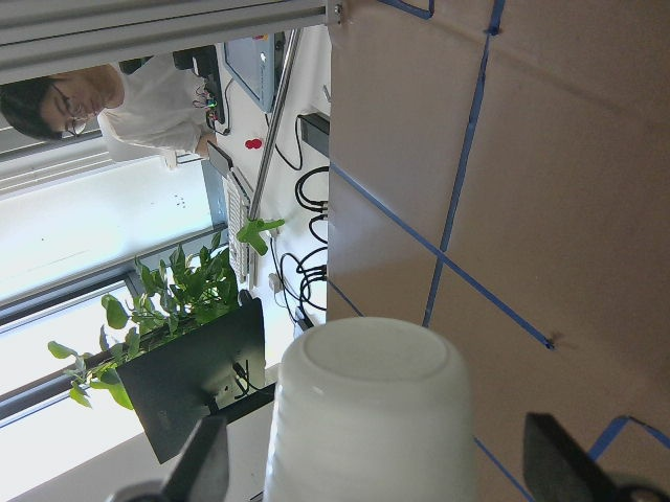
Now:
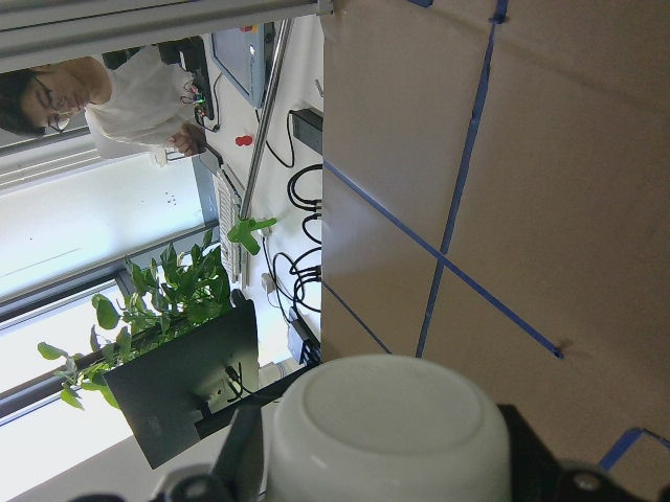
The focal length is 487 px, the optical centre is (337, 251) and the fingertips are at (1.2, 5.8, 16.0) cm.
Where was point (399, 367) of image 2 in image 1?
[384, 327]
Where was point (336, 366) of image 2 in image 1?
[332, 325]
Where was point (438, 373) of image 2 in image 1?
[415, 331]
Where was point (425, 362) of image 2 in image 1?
[407, 324]
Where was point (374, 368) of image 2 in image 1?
[363, 327]
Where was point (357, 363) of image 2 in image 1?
[350, 323]
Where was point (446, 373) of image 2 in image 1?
[422, 331]
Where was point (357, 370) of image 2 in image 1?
[349, 328]
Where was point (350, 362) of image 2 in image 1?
[343, 322]
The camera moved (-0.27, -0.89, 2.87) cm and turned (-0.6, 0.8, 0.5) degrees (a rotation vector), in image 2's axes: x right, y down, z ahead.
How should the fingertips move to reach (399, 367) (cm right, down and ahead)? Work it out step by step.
Match in image 1: (384, 327)
Lens distortion: small
Corrected for the turn = (384, 327) rotated by (0.6, -0.8, -0.5) degrees = (378, 321)
Parallax in y = 321 - 367 = -46 px
Pixels from centre = 321 - 251 = 70 px
Depth = (focal length * move down - pixels from centre * move ahead) / parallax = (487 * (-0.89) - 70 * 2.87) / (-46) = (-433.43 - 200.9) / (-46) = -634.33 / (-46) = 13.8 cm
Right of the camera = (x - centre x) * depth / focal length = (399 - 337) * 13.8 / 487 = 1.8 cm
Down from the camera = (y - centre y) * depth / focal length = (367 - 251) * 13.8 / 487 = 3.3 cm
Offset = (right, down, depth) - fingertips = (1.8, 3.3, 13.8) - (1.2, 5.8, 16.0) = (0.6, -2.5, -2.2) cm
Is that point where the fingertips would close? no
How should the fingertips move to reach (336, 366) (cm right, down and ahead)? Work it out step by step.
Match in image 1: (332, 325)
Lens distortion: small
Corrected for the turn = (332, 325) rotated by (0.6, -0.8, -0.5) degrees = (326, 320)
Parallax in y = 320 - 366 = -46 px
Pixels from centre = 320 - 251 = 69 px
Depth = (focal length * move down - pixels from centre * move ahead) / parallax = (487 * (-0.89) - 69 * 2.87) / (-46) = (-433.43 - 198.03) / (-46) = -631.46 / (-46) = 13.7 cm
Right of the camera = (x - centre x) * depth / focal length = (336 - 337) * 13.7 / 487 = 0.0 cm
Down from the camera = (y - centre y) * depth / focal length = (366 - 251) * 13.7 / 487 = 3.2 cm
Offset = (right, down, depth) - fingertips = (0.0, 3.2, 13.7) - (1.2, 5.8, 16.0) = (-1.2, -2.6, -2.3) cm
Is that point where the fingertips would close? no
